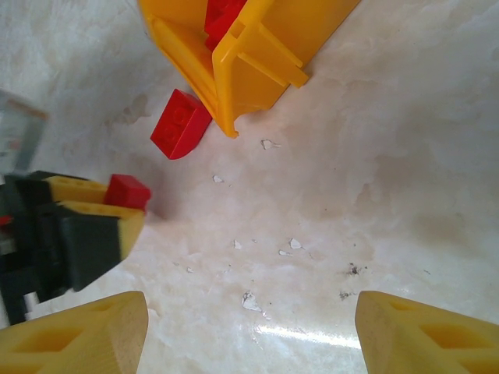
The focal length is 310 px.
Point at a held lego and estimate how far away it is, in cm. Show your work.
Location: (127, 191)
Edge pixels: (107, 187), (151, 197)
Size in pixels = √((151 - 107)² + (197 - 187)²) = 45 px
Real size ≈ 3.7 cm
Distance = focal length · real size / size in pixels = 310 · 3.7 / 45 = 25.5 cm
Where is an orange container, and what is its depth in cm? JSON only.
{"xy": [249, 47], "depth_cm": 14.7}
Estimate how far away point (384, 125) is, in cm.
17.7
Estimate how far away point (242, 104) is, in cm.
18.7
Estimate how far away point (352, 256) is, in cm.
18.5
